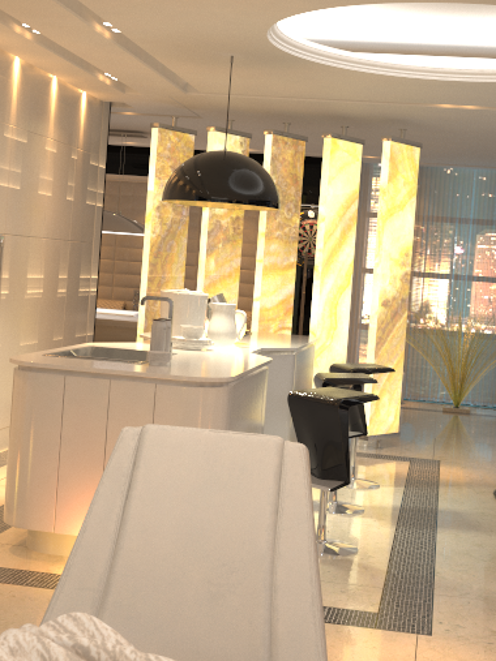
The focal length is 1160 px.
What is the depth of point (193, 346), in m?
6.572
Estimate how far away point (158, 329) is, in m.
5.716
